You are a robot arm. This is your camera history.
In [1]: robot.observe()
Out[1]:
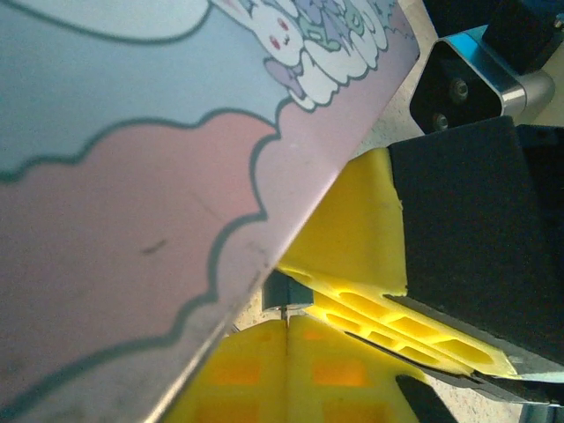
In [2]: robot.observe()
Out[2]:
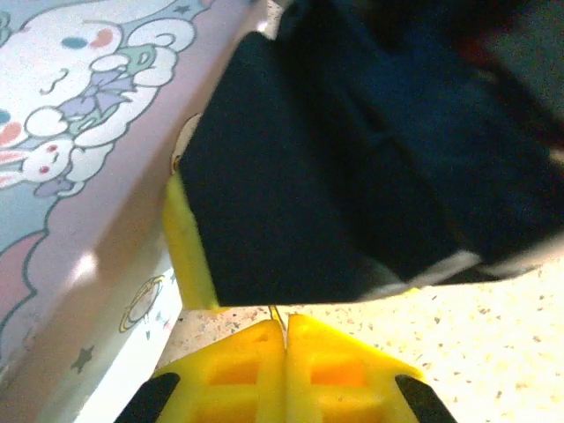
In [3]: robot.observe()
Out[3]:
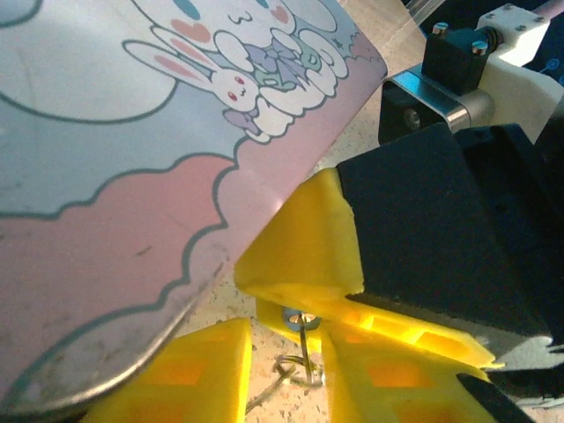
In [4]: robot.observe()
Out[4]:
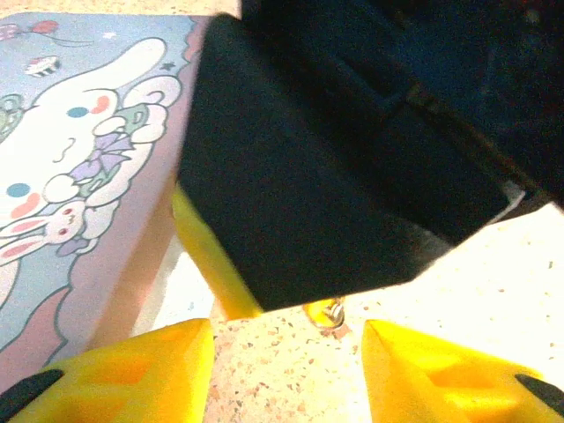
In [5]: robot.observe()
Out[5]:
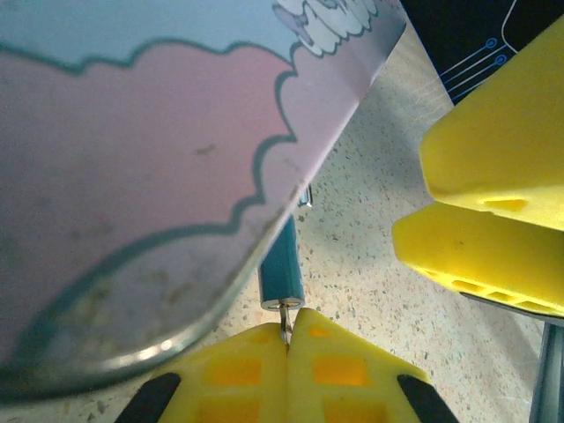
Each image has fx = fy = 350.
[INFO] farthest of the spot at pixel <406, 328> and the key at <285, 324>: the spot at pixel <406, 328>
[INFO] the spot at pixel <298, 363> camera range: 67mm
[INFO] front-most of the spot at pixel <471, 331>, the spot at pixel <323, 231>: the spot at pixel <323, 231>
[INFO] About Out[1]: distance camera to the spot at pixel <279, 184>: 59mm
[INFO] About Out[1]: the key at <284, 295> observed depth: 94mm
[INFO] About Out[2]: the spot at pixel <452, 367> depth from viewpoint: 145mm
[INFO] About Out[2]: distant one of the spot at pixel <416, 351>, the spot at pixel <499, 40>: the spot at pixel <416, 351>
